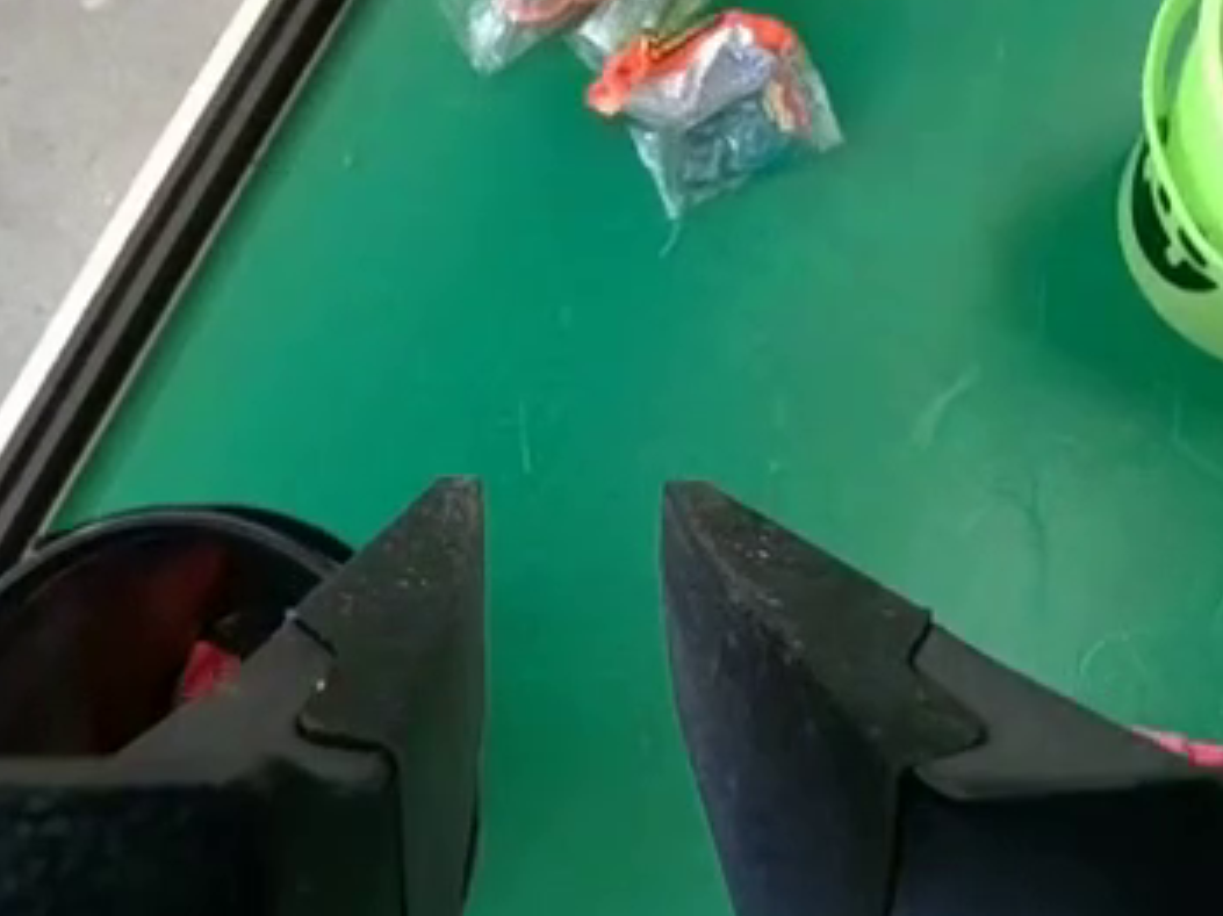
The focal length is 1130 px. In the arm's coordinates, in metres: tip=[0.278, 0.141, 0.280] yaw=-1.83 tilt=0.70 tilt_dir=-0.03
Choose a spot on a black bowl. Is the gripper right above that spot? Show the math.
Black bowl: pixel (102, 618)
Where the gripper would land: (669, 665)
Error right in the image ≈ -0.169 m
Error up in the image ≈ 0.013 m
Image right, in the arm's axes = (cos(yaw), sin(yaw)) = (cos(-1.83), sin(-1.83)) = (-0.256, -0.967)
Image up, in the arm's axes = (-sin(yaw), cos(yaw)) = (0.967, -0.256)
Move = error right * image right + error up * image up = -0.169 * (-0.256, -0.967) + 0.013 * (0.967, -0.256) = (0.056, 0.160) m
Target = tip + move = (0.278, 0.141) + (0.056, 0.160) = (0.334, 0.301) m
Length of the move = sqrt(0.056^2 + 0.160^2) = 0.170 m
Lined up (within 0.02 m)? 0.170 >= 0.02, so no
